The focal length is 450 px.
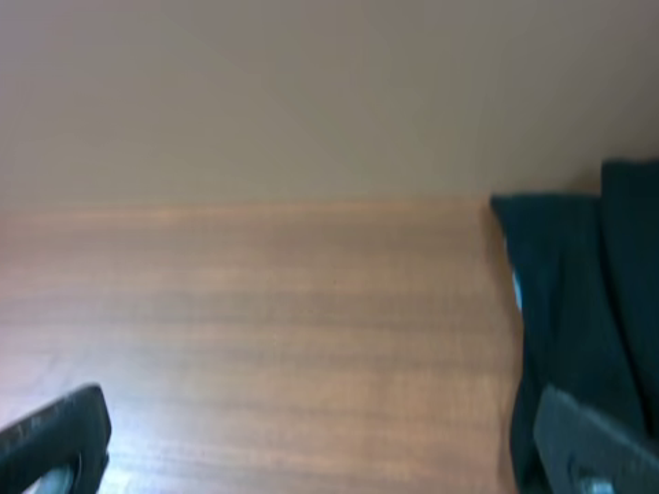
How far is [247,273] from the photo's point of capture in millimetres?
567

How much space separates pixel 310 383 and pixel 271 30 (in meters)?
0.39

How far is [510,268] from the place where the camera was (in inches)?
20.03

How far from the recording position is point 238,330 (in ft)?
1.63

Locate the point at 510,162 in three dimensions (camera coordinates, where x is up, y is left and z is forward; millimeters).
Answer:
(110, -235, 576)

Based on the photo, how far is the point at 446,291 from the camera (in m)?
0.50

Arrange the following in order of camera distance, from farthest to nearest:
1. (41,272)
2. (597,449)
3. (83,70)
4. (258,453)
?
(41,272), (83,70), (258,453), (597,449)

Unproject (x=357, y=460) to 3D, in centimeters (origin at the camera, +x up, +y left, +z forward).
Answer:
(-17.9, -2.4, 37.2)

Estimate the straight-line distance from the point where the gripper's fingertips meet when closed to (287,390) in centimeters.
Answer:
35.5

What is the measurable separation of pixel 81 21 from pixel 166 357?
403 millimetres

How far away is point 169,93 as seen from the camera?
57.1 cm

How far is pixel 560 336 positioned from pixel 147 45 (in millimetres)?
544

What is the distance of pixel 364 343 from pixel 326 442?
0.357 ft

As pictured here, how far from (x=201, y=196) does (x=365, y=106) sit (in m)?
0.29

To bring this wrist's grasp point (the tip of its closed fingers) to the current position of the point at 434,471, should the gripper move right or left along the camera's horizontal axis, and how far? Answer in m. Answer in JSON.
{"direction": "right", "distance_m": 0.084}

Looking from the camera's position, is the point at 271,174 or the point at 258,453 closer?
the point at 258,453

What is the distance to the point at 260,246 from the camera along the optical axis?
1.982ft

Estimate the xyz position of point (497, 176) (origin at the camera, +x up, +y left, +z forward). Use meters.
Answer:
(0.095, -0.225, 0.593)

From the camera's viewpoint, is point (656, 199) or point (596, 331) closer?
point (596, 331)

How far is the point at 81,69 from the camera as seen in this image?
562 millimetres

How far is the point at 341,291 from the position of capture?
0.52 metres

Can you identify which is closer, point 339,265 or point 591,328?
point 591,328

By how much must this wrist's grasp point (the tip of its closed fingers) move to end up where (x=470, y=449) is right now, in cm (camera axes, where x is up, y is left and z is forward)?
(-13.3, -11.6, 27.1)

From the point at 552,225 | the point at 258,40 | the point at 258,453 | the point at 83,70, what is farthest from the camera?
the point at 83,70

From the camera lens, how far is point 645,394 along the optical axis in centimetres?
30.1

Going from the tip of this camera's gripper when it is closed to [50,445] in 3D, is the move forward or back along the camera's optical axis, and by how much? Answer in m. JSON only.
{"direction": "back", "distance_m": 0.021}

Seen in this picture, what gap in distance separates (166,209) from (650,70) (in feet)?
2.17
